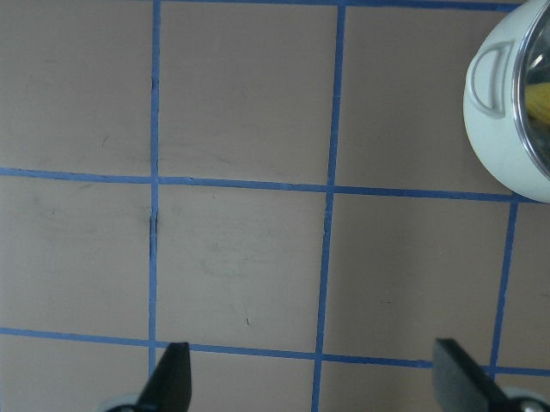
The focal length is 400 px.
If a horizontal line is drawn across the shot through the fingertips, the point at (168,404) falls below it.
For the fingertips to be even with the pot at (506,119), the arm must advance 25.0 cm.
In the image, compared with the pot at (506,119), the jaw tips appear lower.
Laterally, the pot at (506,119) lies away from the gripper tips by 21.8 cm to the right.
